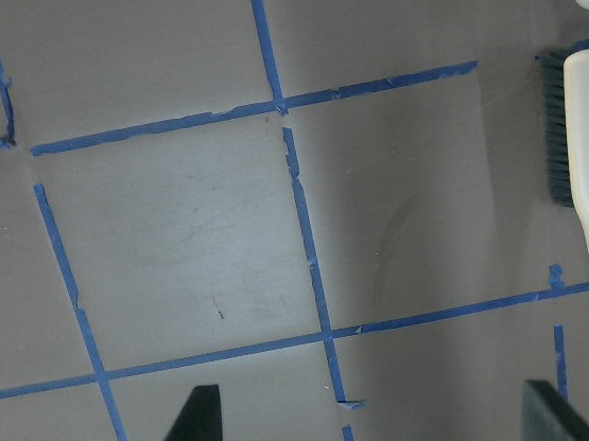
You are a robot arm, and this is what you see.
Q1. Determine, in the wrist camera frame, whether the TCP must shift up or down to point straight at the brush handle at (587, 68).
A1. Up.

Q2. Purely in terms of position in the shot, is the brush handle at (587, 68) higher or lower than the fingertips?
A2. Higher.

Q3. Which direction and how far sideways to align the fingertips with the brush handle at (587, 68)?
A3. Right by 8.0 in.

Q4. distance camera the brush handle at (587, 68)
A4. 16.1 in.

